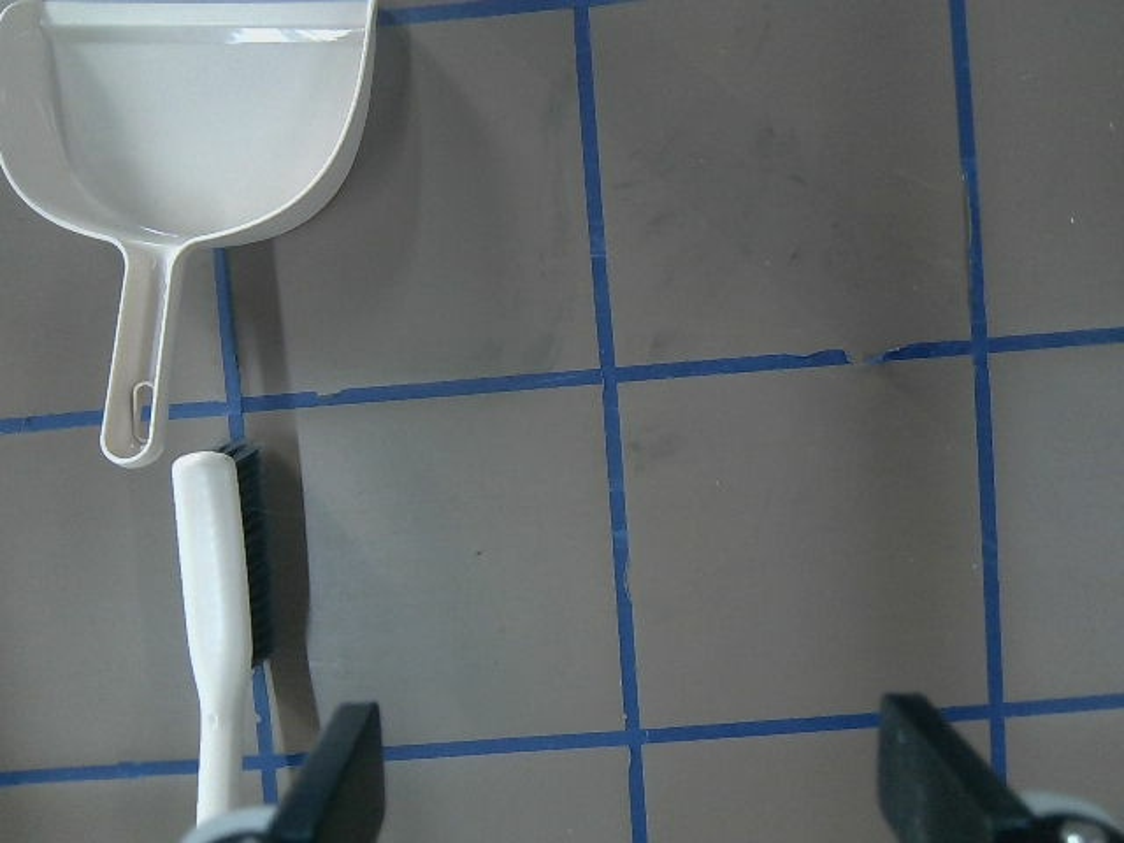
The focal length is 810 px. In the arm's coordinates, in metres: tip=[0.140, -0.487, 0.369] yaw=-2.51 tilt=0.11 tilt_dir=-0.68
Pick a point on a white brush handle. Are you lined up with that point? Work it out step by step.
White brush handle: at (204, 478)
Where the gripper would land: (603, 517)
Error right in the picture ≈ -0.235 m
Error up in the picture ≈ 0.032 m
Picture right, in the arm's axes = (cos(yaw), sin(yaw)) = (cos(-2.51), sin(-2.51)) = (-0.807, -0.590)
Picture up, in the arm's axes = (-sin(yaw), cos(yaw)) = (0.590, -0.807)
Move = error right × picture right + error up × picture up = -0.235 × (-0.807, -0.590) + 0.032 × (0.590, -0.807) = (0.209, 0.113) m
Goal = tip + move = (0.140, -0.487) + (0.209, 0.113) = (0.349, -0.374) m
Length of the move = √(0.209² + 0.113²) = 0.238 m
Lined up (within 0.02 m)? 0.238 ≥ 0.02, so no
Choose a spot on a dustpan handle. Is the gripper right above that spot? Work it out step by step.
Dustpan handle: at (134, 422)
Where the gripper would land: (603, 517)
Error right in the picture ≈ -0.271 m
Error up in the picture ≈ 0.065 m
Picture right, in the arm's axes = (cos(yaw), sin(yaw)) = (cos(-2.51), sin(-2.51)) = (-0.807, -0.590)
Picture up, in the arm's axes = (-sin(yaw), cos(yaw)) = (0.590, -0.807)
Move = error right × picture right + error up × picture up = -0.271 × (-0.807, -0.590) + 0.065 × (0.590, -0.807) = (0.257, 0.107) m
Goal = tip + move = (0.140, -0.487) + (0.257, 0.107) = (0.397, -0.380) m
Length of the move = √(0.257² + 0.107²) = 0.278 m
Lined up (within 0.02 m)? 0.278 ≥ 0.02, so no
